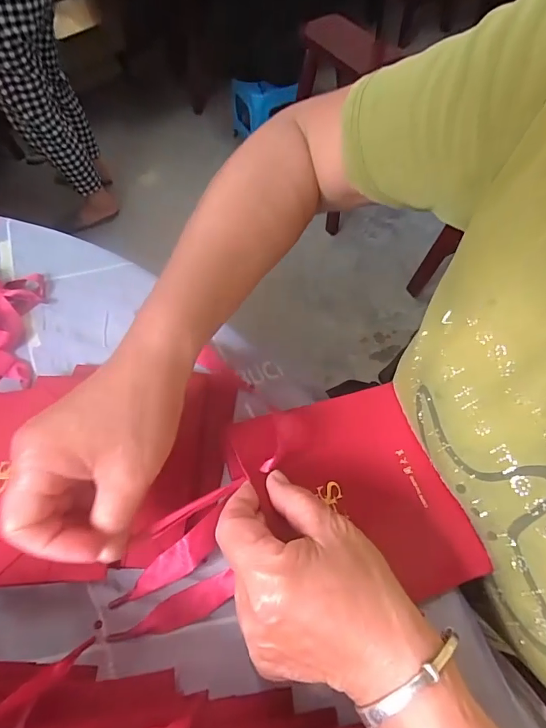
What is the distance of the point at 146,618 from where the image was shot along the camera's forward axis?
0.277 meters

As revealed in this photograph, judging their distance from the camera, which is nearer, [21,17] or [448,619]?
[448,619]

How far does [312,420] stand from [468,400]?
0.342ft

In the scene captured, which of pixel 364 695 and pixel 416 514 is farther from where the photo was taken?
pixel 416 514

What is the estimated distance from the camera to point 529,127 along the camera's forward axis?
0.646 ft

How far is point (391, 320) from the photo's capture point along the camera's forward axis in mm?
1446

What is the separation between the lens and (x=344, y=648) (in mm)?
199

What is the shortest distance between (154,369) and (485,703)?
259mm

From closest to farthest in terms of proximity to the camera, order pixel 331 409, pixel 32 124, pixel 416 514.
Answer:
1. pixel 416 514
2. pixel 331 409
3. pixel 32 124

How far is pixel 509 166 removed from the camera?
0.212m

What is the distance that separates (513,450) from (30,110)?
177.2cm

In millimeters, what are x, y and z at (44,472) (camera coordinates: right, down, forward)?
(-109, 52, 212)

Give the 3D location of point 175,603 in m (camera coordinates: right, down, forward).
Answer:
(-0.062, 0.152, 0.280)

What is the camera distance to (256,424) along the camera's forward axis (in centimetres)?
29.5

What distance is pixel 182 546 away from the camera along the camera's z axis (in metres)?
0.269

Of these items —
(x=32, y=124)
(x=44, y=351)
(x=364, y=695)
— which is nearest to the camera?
(x=364, y=695)

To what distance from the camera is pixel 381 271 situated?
1481mm

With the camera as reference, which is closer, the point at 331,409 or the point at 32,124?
the point at 331,409

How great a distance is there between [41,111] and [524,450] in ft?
5.858

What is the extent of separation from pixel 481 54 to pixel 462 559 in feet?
0.923

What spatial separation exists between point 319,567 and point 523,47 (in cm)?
25.6

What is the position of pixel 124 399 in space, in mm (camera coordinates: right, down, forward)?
(-75, 17, 220)

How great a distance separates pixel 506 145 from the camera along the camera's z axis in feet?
0.681
